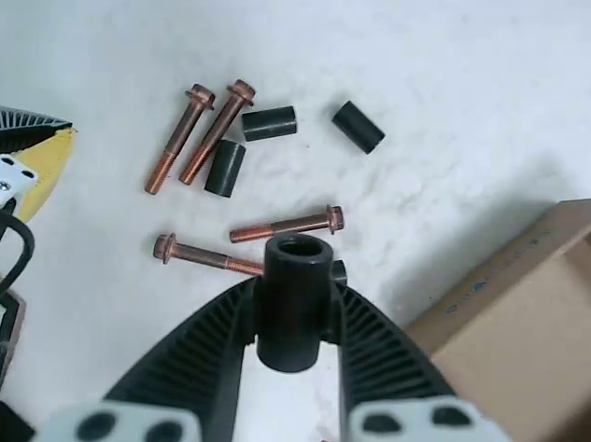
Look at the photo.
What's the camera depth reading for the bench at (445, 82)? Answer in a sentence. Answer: Judging by eye, the bench at (445, 82) is 28.1 cm from the camera.
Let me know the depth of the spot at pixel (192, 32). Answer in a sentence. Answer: The estimated depth of the spot at pixel (192, 32) from the camera is 27.4 cm.
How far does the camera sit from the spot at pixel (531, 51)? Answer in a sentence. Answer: In camera coordinates, the spot at pixel (531, 51) has a depth of 28.2 cm.
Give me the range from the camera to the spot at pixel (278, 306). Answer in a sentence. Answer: From the viewpoint of this photo, the spot at pixel (278, 306) is 12.0 cm away.
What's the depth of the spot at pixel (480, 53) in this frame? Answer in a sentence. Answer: The camera is separated from the spot at pixel (480, 53) by 28.1 cm.
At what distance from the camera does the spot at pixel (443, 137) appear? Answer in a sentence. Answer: The spot at pixel (443, 137) is at a depth of 28.2 cm.
